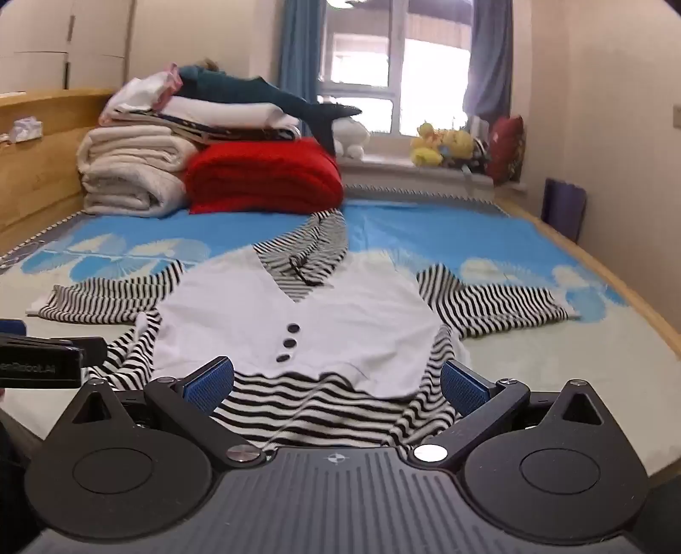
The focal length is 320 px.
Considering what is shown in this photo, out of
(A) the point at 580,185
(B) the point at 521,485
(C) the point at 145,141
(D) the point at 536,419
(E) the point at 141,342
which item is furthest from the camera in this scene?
(A) the point at 580,185

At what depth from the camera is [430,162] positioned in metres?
1.485

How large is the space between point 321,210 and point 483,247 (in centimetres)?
56.5

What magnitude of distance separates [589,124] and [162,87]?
1958mm

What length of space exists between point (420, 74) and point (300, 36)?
932 millimetres

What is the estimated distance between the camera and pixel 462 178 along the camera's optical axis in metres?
1.494

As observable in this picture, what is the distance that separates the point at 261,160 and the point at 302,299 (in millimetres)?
627

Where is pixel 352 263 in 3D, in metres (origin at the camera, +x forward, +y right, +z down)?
(0.737, 0.034, -0.051)

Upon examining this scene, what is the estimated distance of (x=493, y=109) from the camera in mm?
1701

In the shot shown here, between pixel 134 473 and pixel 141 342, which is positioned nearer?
pixel 134 473

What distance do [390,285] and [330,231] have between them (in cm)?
30.2

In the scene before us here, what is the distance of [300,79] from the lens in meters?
1.798

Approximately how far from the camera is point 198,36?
120.1 centimetres

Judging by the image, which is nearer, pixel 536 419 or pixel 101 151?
pixel 536 419

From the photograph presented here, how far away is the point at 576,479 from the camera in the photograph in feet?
0.130

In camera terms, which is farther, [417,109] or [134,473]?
[417,109]

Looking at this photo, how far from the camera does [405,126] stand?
2189 mm

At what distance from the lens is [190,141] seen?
107.4 cm

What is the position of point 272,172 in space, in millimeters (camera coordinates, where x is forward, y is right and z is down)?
(1023, -222, -383)

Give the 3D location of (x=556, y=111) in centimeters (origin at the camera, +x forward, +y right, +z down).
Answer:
(122.5, 117.6, -93.1)

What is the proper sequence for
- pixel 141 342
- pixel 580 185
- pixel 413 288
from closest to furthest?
pixel 141 342, pixel 413 288, pixel 580 185

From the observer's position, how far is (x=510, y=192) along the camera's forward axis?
1481 millimetres

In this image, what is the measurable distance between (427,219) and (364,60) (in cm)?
170.9
